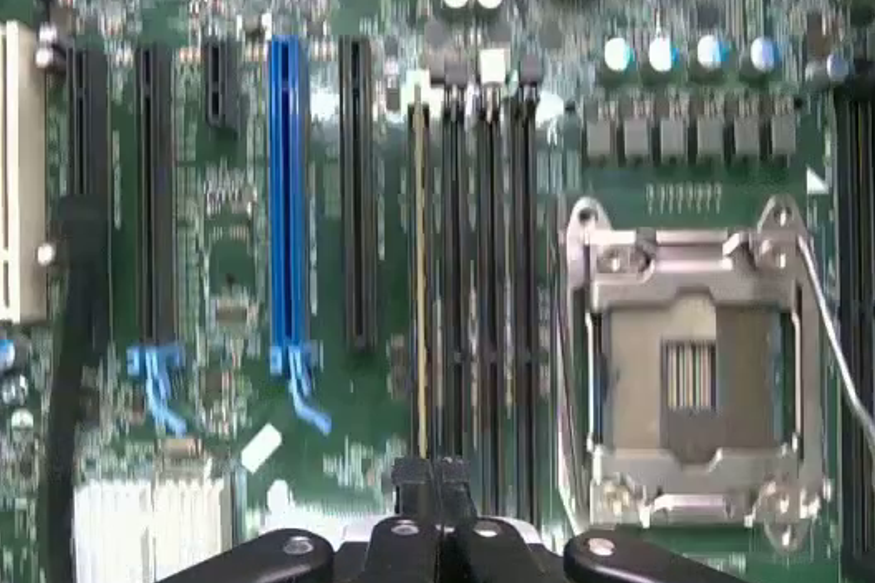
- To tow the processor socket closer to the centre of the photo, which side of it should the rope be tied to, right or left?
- left
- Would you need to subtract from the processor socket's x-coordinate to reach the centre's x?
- yes
